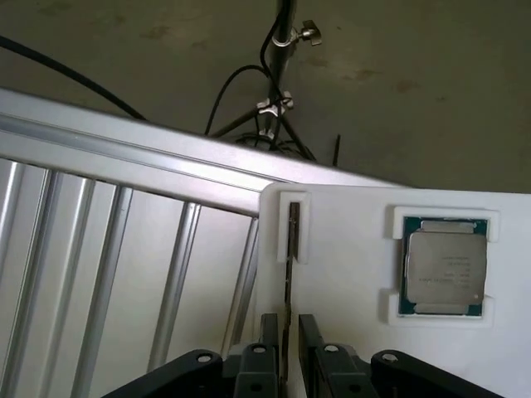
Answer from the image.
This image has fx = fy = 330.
Query: How much jaw opening does the processor chip @ (445, 250) require? (Unit: m) Round it.
Result: Around 0.04 m.
Query: In this picture, how far from the camera is the processor chip @ (445, 250)? (Unit: m) Round it.
Result: Around 0.17 m.
